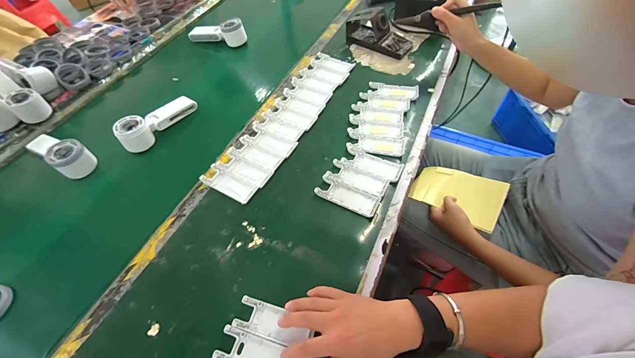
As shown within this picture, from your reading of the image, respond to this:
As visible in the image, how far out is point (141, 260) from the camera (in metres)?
0.433

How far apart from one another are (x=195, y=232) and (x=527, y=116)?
1.576m

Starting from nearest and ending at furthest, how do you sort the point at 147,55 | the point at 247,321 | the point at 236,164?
the point at 247,321, the point at 236,164, the point at 147,55

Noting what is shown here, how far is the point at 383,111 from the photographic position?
584mm

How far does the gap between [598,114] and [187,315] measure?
0.628 meters

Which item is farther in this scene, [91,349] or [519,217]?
[519,217]

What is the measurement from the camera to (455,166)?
2.523 feet

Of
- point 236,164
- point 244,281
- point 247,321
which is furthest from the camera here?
point 236,164

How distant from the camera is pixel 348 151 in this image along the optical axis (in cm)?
52.3

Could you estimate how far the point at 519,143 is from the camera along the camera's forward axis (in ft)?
4.970

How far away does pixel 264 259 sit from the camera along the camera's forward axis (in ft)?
1.373

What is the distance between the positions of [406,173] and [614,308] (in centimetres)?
29.6

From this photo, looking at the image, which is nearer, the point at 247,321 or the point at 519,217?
the point at 247,321

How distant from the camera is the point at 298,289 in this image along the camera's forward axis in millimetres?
387

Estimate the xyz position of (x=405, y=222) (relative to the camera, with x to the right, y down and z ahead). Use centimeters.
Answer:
(19.3, 9.5, 61.2)

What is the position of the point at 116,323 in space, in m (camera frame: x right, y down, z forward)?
(-0.275, 0.198, 0.382)

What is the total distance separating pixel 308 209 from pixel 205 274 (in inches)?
7.25

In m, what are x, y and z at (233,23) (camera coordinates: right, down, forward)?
(-0.228, -0.422, 0.758)

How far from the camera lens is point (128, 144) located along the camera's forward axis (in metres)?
0.546

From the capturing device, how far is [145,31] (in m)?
0.819

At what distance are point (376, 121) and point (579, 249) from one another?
40.3cm

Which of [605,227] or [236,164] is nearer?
[605,227]

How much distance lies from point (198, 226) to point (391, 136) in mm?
385
